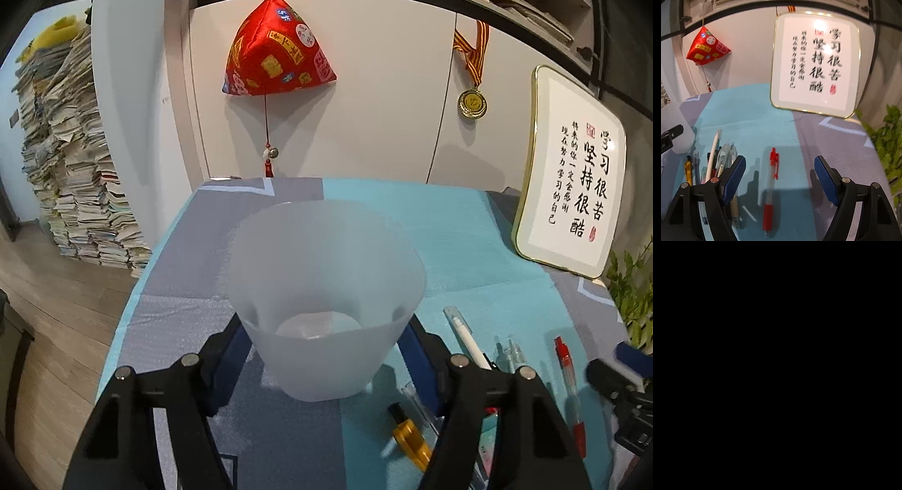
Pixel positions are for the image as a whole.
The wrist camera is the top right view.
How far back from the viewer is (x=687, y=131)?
0.186m

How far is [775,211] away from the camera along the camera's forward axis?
0.371 feet

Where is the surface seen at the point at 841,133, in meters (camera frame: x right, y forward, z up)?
(0.117, 0.200, -0.025)

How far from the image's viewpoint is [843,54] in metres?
0.184

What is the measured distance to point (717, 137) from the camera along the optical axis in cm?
19.8

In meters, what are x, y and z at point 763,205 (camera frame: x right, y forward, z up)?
(-0.024, 0.120, -0.113)

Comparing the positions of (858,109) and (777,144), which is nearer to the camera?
(777,144)

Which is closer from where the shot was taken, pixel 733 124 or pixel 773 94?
pixel 733 124

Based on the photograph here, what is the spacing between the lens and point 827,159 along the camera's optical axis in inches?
6.52

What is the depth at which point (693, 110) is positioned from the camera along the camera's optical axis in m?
0.285

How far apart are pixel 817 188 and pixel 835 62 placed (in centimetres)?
23.3

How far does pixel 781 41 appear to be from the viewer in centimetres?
20.8

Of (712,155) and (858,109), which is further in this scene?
(858,109)

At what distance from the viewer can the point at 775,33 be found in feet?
0.670

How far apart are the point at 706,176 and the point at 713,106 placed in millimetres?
222

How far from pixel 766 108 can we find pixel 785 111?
0.045 m

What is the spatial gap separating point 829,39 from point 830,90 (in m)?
0.116
